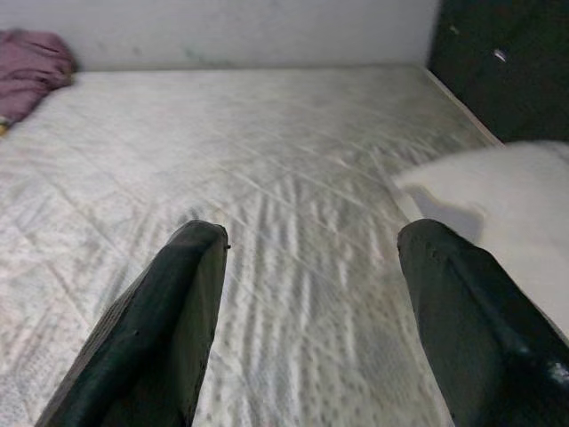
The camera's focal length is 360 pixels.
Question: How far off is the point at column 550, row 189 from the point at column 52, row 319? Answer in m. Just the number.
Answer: 0.67

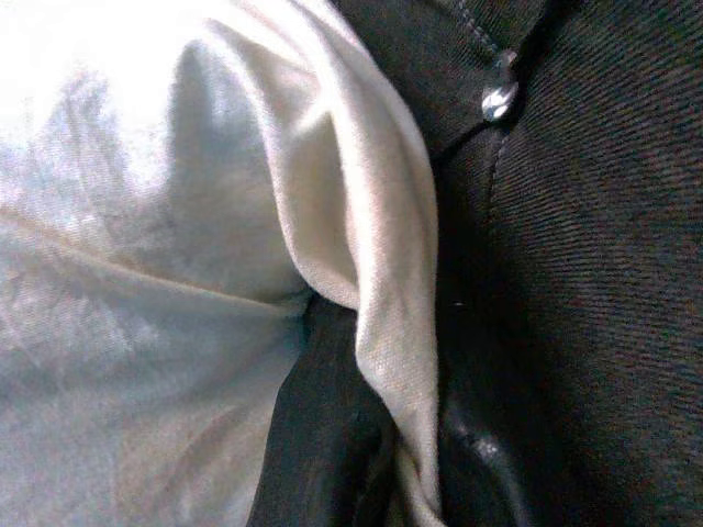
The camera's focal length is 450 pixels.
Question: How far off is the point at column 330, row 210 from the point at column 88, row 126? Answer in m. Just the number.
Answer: 0.04

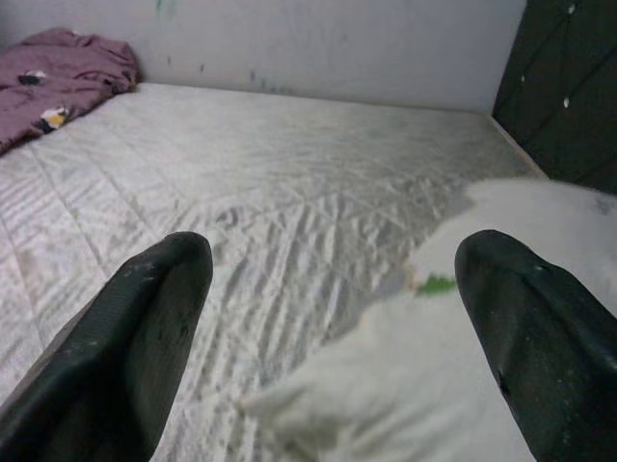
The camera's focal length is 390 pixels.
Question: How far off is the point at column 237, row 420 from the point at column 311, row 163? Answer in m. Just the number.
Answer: 0.62

